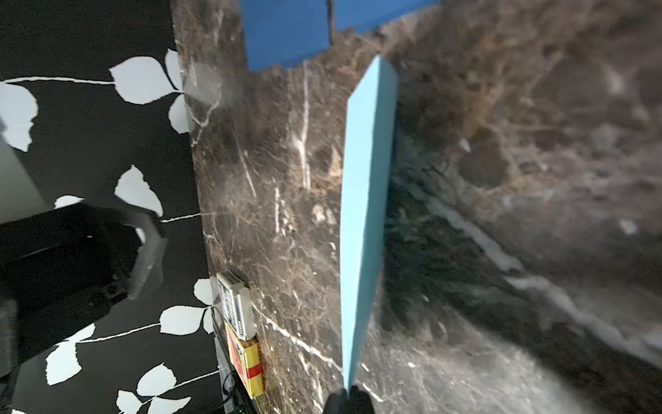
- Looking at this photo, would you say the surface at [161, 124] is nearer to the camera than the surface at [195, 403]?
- Yes.
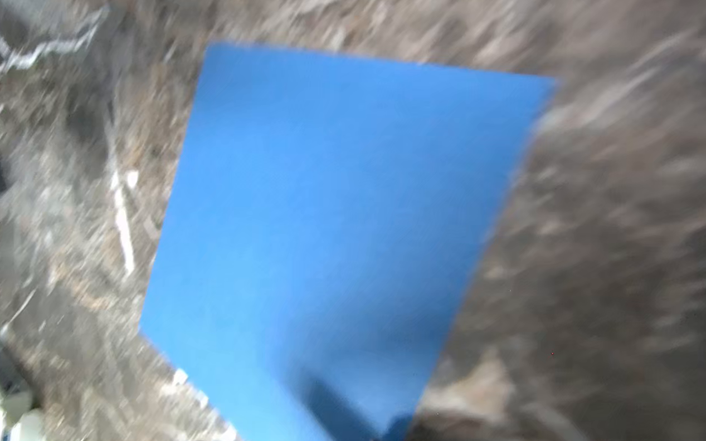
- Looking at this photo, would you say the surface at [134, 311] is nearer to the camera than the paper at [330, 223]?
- No.
